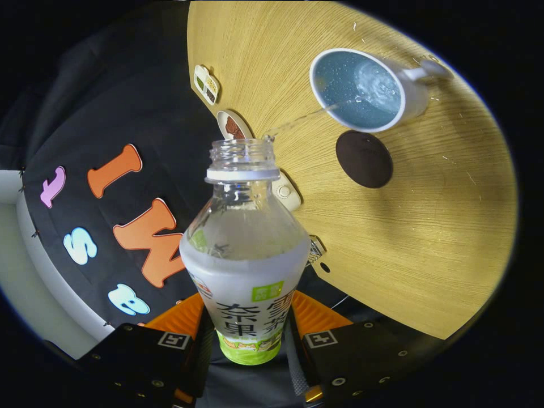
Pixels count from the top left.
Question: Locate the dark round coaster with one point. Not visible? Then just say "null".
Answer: [363, 159]

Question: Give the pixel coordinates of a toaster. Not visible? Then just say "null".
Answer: null

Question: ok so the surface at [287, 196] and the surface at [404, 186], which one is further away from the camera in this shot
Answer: The surface at [287, 196]

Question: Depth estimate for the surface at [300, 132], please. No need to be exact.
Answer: Approximately 33 centimetres

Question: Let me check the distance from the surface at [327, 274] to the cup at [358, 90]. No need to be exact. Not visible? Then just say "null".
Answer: Approximately 64 centimetres

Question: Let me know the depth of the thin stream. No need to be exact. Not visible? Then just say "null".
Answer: Approximately 30 centimetres

